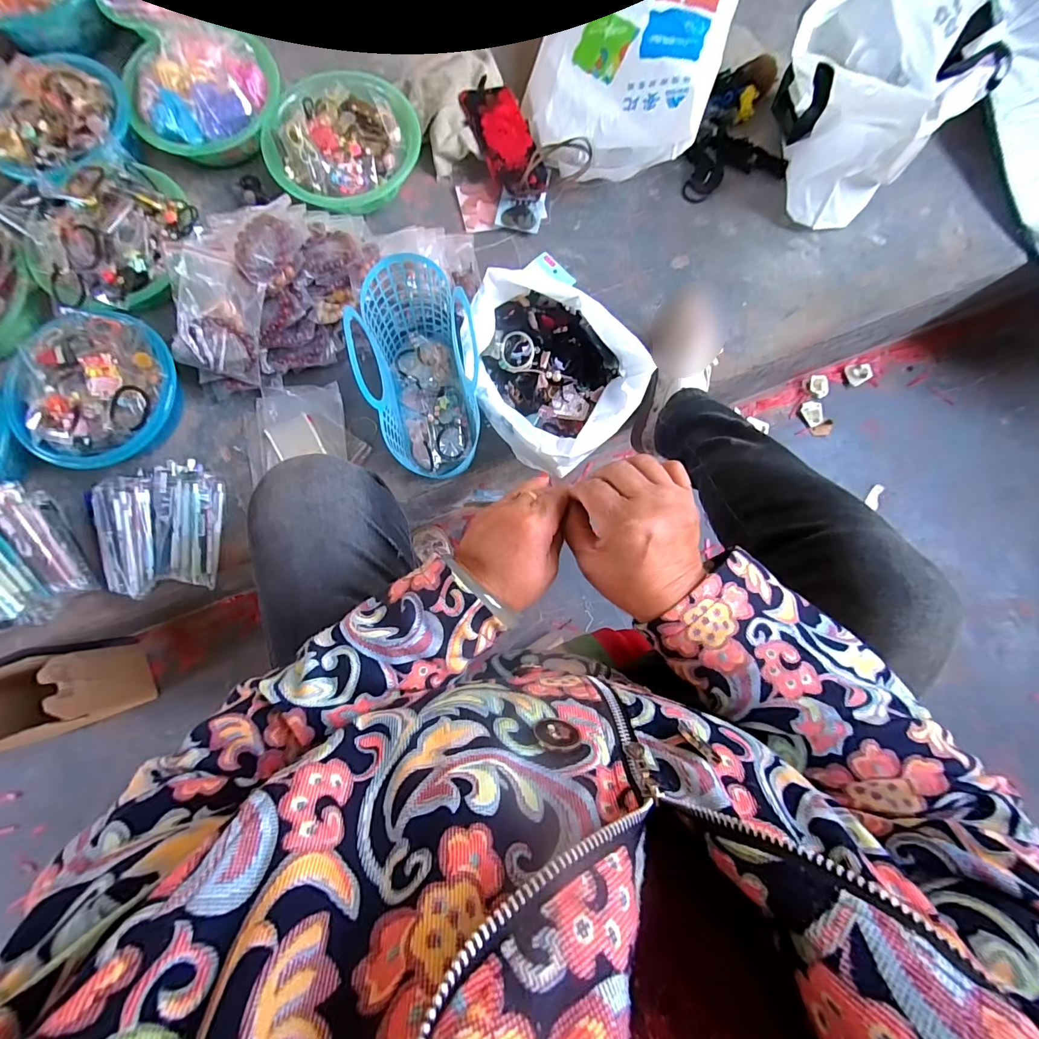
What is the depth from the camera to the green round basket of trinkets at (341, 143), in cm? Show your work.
Opposite edges: (260, 140), (422, 140)
Actual size across the line of sight ≈ 26.3 cm
Size in the image = 422 - 260 = 162 px
Focal length ≈ 440 px
Distance from the camera = focal length * actual size / size in the image = 440 * 26.3 / 162 = 71.4 cm
